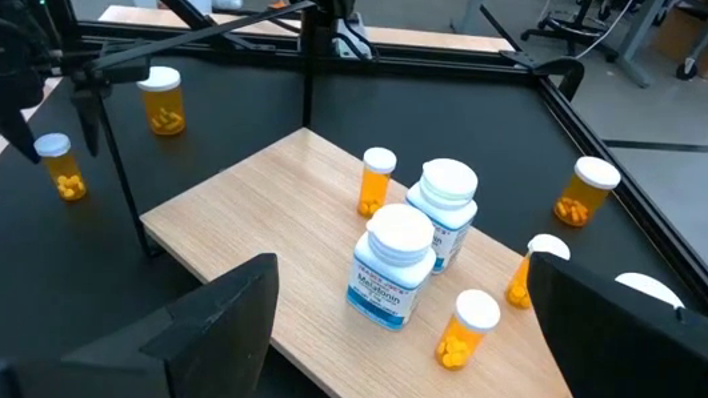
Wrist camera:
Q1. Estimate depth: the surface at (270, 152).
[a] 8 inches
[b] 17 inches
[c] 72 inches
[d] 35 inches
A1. [b]

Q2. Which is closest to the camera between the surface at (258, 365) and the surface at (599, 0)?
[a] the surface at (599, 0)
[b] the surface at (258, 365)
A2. [b]

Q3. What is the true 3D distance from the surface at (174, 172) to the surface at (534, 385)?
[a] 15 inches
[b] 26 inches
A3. [a]

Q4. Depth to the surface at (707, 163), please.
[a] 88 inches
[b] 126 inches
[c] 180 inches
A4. [a]

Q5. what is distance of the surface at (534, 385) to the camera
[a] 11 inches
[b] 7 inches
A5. [a]

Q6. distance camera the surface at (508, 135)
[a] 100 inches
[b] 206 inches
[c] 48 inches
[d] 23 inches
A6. [d]

